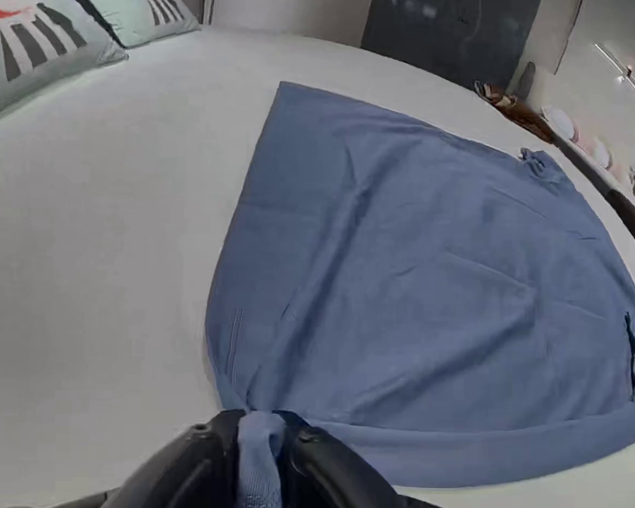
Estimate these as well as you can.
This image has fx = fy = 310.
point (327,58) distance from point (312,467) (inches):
33.5
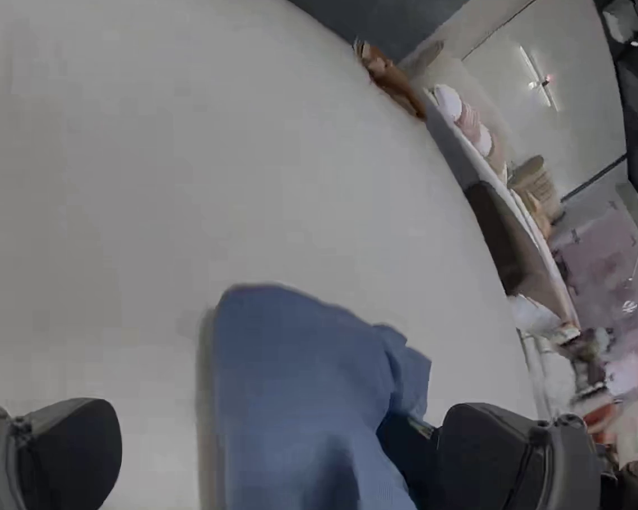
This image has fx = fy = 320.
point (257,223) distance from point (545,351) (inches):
187.7
